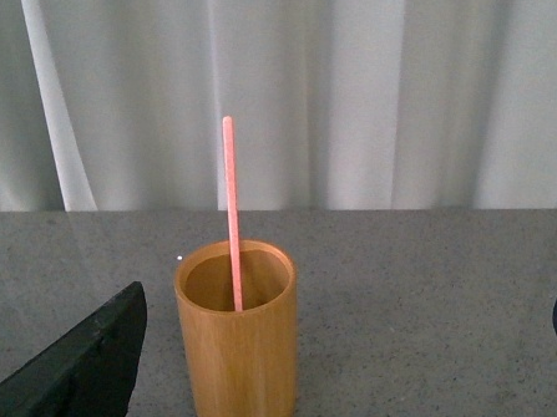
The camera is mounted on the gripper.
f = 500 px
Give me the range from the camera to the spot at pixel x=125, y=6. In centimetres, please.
It's 53.9 centimetres away.
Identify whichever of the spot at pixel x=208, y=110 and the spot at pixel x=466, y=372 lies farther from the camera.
Probably the spot at pixel x=208, y=110.
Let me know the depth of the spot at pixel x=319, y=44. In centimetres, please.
Roughly 55.7 centimetres from the viewpoint.
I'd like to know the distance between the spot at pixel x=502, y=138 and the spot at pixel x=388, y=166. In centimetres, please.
approx 14.6 centimetres
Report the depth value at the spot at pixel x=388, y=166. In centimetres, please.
It's 60.9 centimetres away.
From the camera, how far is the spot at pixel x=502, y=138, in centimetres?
Around 59.8 centimetres.
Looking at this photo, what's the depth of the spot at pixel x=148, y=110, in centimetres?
The depth is 61.4 centimetres.
